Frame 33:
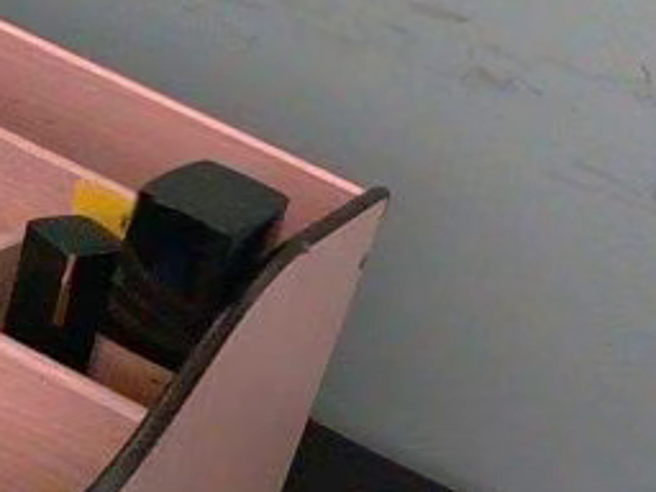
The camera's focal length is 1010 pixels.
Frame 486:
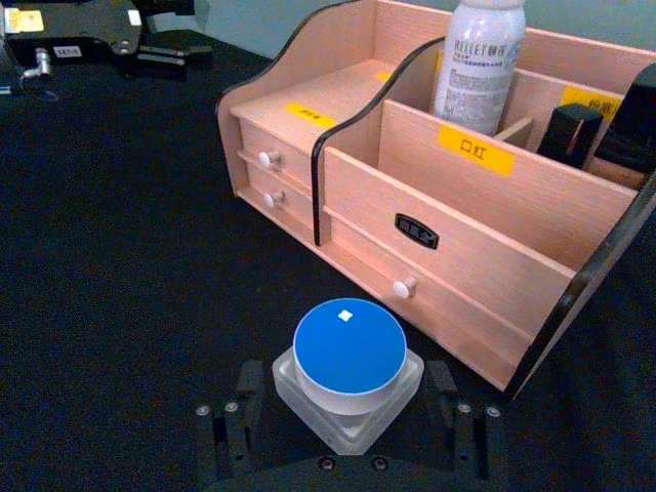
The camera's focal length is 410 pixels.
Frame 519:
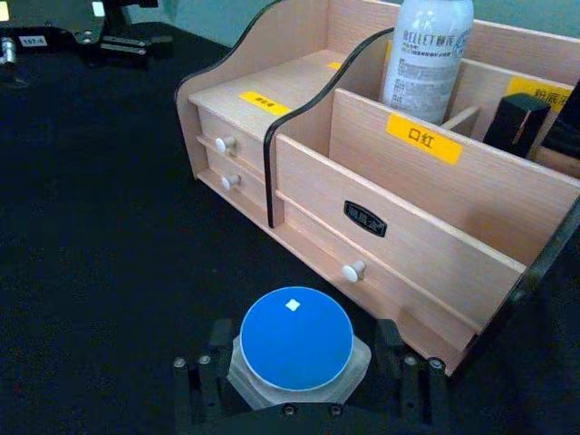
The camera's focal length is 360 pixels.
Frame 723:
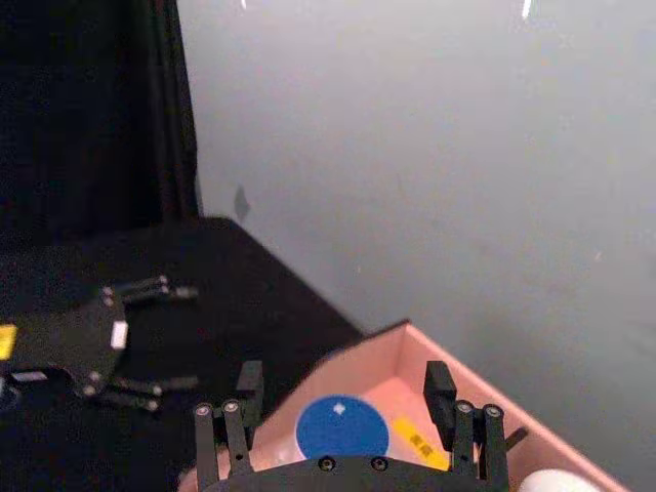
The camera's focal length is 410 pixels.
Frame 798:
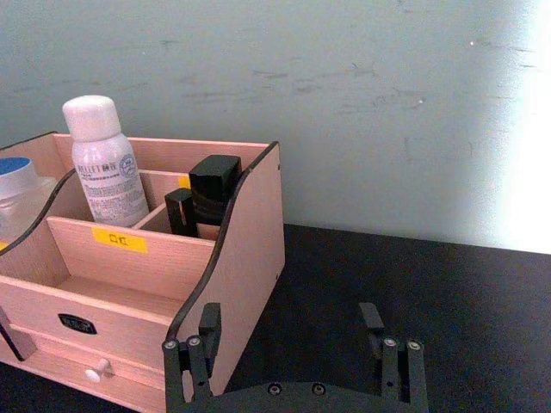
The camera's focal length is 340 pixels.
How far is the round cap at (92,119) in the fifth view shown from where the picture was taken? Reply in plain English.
I'd estimate 24.0 cm.
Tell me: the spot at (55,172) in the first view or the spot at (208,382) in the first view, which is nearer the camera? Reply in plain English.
Should be the spot at (208,382) in the first view.
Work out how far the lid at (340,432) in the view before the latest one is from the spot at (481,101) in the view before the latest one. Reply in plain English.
They're about 26.3 cm apart.
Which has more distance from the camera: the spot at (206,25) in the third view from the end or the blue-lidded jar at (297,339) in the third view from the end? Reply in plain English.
The spot at (206,25) in the third view from the end sits farther back.
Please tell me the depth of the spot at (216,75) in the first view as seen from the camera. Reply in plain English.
Maybe 43.4 cm.
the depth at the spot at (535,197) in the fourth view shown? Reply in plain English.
About 30.0 cm from the camera.
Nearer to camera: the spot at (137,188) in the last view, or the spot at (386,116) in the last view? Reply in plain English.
The spot at (137,188) in the last view is nearer the lens.
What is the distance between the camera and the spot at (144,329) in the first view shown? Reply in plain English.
About 24.6 cm from the camera.
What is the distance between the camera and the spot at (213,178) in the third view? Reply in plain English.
The spot at (213,178) in the third view sits about 33.9 cm away.
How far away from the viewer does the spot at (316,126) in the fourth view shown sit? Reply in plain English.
The camera is 50.3 cm from the spot at (316,126) in the fourth view shown.
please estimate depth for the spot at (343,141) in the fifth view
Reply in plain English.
38.0 cm or so.
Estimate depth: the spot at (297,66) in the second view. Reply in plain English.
The depth is 34.6 cm.
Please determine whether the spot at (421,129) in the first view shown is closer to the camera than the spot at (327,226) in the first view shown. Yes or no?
No
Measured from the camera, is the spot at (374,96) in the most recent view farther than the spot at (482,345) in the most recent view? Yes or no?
Yes
